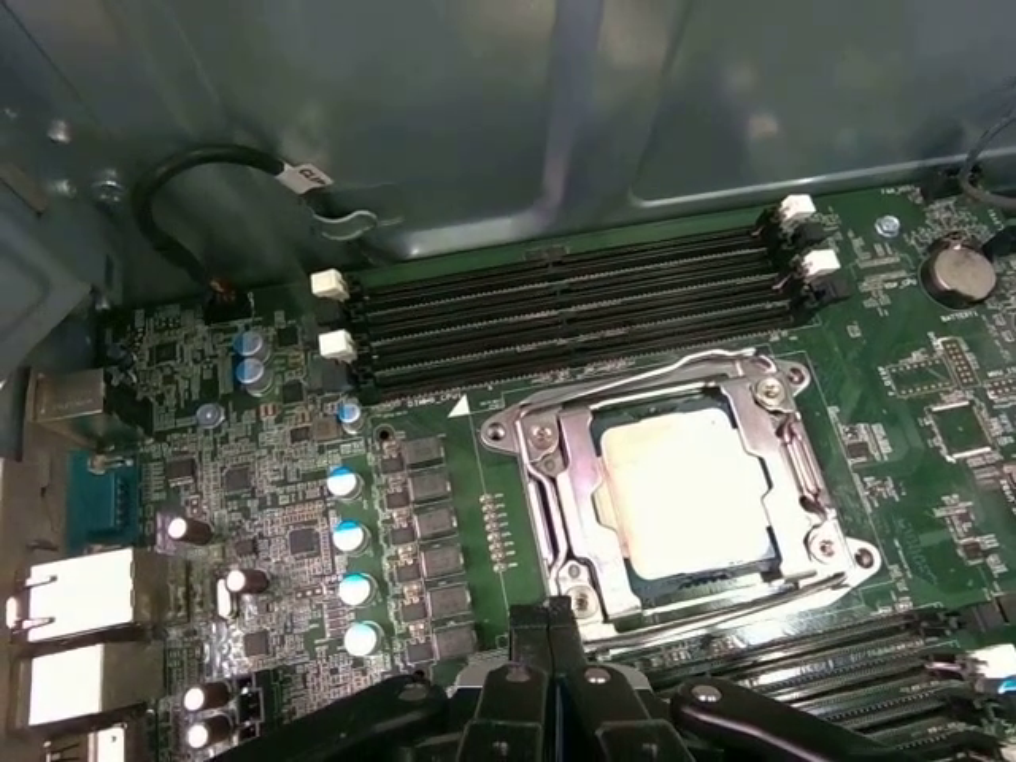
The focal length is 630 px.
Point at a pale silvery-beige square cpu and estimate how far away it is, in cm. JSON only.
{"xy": [686, 489], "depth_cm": 17.3}
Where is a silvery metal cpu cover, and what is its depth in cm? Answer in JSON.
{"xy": [556, 477], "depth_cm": 17.7}
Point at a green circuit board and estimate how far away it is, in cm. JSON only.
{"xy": [284, 524], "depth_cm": 17.5}
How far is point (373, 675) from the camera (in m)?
0.16
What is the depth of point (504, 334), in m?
0.19
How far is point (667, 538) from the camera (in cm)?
16.8
